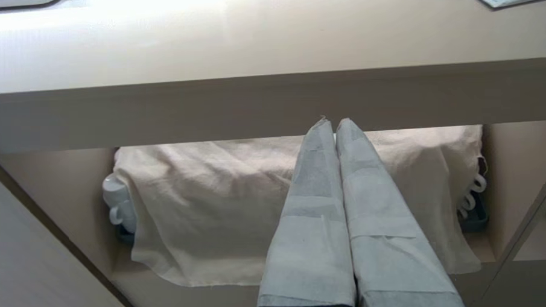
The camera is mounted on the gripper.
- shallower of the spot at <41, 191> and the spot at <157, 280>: the spot at <41, 191>
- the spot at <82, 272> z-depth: 783 mm
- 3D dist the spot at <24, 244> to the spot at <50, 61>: 372 mm
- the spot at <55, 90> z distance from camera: 466 mm
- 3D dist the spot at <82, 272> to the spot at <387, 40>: 697 mm
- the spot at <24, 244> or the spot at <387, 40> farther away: the spot at <24, 244>
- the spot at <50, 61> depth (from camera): 510 mm
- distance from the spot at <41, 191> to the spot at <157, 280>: 307 mm
